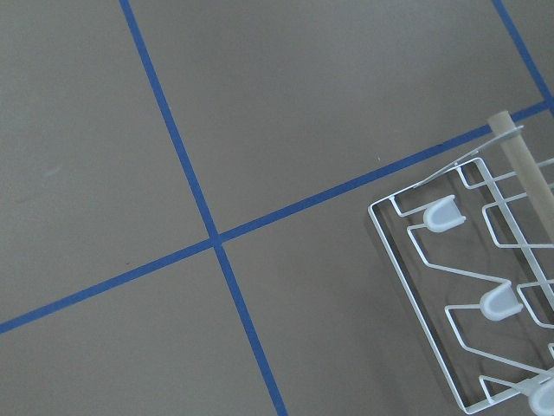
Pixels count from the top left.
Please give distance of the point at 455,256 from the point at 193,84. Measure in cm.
They're about 34.9 centimetres apart.
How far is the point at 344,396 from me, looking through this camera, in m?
0.414 metres from the camera.
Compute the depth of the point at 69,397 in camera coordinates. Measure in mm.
Around 424 millimetres.
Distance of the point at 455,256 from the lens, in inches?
It's roughly 16.8 inches from the lens.
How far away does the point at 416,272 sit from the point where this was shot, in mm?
Maybe 427 millimetres.
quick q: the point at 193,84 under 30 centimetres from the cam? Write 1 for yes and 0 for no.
0
